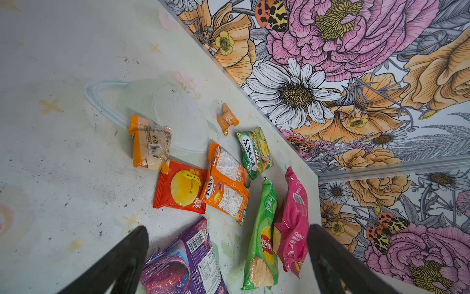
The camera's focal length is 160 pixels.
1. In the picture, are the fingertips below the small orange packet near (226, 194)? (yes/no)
Yes.
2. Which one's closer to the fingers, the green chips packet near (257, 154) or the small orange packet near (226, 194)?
Looks like the small orange packet.
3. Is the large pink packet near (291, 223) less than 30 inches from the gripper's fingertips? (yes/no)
yes
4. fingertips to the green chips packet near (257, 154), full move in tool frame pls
Measured from the fingertips in the tool frame, the green chips packet near (257, 154) lies 3.4 inches to the right, 6.4 inches down and 14.1 inches forward.
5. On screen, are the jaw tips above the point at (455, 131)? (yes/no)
No.
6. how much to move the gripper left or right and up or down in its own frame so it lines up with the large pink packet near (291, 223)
To line the gripper up with the large pink packet near (291, 223) in its own frame, it should move 6.5 inches to the right and 11.1 inches down.
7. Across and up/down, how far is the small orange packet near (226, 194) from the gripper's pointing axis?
Move 0.1 inches to the left and 6.6 inches down.
